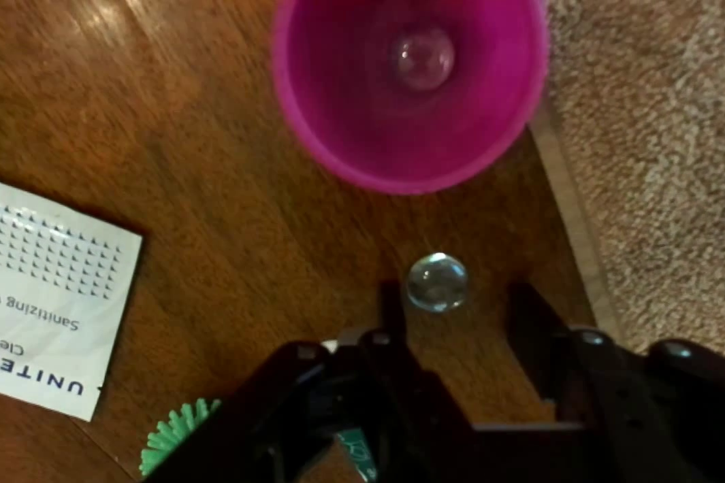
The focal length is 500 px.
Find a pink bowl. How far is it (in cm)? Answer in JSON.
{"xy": [406, 154], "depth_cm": 13.1}
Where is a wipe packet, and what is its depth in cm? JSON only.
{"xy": [31, 292], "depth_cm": 16.5}
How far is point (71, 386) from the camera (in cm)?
18.1
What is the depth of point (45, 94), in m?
0.143
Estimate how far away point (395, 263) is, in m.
0.163
